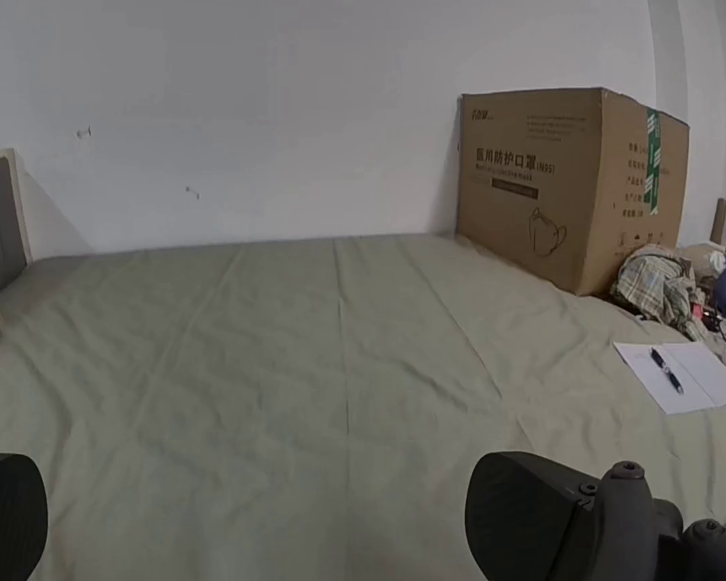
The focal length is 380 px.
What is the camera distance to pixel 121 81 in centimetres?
84.4

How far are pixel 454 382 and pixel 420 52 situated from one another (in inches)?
41.97

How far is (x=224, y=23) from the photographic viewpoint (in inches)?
34.95

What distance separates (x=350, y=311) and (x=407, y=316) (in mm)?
108

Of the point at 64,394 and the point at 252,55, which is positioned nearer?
the point at 64,394

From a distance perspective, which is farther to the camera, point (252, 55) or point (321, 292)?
point (252, 55)

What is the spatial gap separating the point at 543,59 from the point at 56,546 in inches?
71.48

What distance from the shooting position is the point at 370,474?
381 millimetres

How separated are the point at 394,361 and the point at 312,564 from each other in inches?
13.45

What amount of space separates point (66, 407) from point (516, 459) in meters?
0.53

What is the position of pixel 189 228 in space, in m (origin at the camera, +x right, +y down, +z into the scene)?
(-0.531, -0.194, 1.086)

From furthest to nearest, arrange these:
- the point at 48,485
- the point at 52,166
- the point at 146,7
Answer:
1. the point at 52,166
2. the point at 146,7
3. the point at 48,485

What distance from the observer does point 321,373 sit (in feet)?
1.78

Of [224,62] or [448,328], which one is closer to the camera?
[448,328]

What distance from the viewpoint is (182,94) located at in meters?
0.93

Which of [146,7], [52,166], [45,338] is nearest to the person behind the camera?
[45,338]

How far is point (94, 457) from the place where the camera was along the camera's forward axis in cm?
32.4

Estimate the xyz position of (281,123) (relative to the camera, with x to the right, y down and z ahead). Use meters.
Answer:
(-0.226, -0.502, 1.063)

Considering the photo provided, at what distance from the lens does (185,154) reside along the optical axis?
99.8cm

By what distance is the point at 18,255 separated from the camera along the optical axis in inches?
31.92

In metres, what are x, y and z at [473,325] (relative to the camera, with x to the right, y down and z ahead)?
(0.210, 0.065, 0.712)

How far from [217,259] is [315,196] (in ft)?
1.27

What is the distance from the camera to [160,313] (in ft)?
2.16
